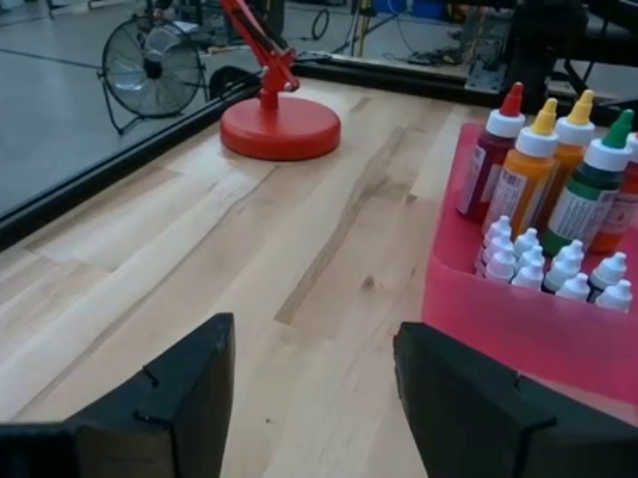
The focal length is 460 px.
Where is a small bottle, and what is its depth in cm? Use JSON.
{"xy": [506, 118], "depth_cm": 38.6}
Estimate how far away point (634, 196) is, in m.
0.37
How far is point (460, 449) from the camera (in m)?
0.07
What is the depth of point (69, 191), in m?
0.44
